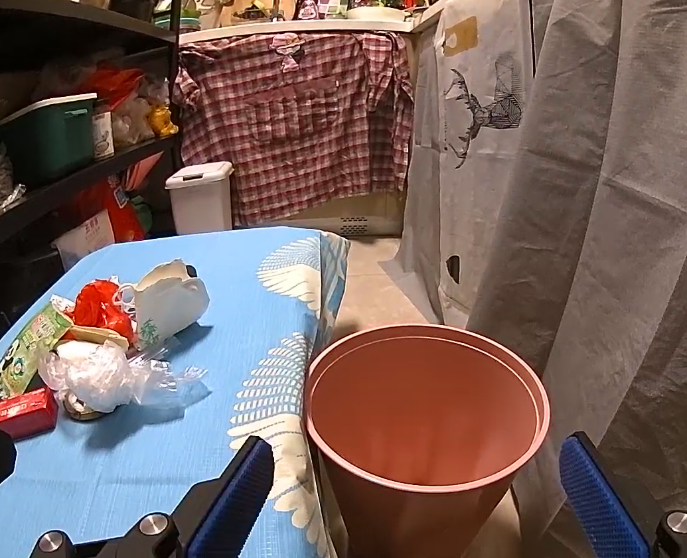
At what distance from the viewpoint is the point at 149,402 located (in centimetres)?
30.6

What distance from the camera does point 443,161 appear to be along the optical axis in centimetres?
76.1

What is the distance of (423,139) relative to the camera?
1.118 m

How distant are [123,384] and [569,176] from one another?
0.488 meters

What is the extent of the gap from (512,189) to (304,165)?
103.4 centimetres

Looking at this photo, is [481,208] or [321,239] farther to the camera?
[321,239]

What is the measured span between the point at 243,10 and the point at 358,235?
1146 mm

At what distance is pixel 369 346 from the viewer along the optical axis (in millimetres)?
484

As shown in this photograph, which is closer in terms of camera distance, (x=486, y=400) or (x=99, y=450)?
(x=99, y=450)

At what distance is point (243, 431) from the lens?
0.298 m

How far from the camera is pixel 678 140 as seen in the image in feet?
0.766

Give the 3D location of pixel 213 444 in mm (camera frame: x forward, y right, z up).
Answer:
(288, -105, -123)

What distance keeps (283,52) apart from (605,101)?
1.162 meters

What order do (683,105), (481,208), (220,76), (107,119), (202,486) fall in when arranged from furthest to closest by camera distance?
(220,76) > (107,119) > (481,208) > (683,105) > (202,486)

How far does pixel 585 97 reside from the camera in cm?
36.3

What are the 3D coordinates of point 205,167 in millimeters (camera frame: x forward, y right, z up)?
(1277, -467, 377)

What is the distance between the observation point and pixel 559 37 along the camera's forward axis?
37.0cm

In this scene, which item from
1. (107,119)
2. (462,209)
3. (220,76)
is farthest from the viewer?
(220,76)

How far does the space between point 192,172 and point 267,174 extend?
0.912ft

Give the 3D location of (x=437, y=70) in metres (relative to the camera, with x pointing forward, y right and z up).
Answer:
(0.716, 0.166, 0.417)

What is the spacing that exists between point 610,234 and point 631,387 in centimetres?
16.3

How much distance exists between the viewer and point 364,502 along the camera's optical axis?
1.052 ft

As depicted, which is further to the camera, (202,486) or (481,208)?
(481,208)
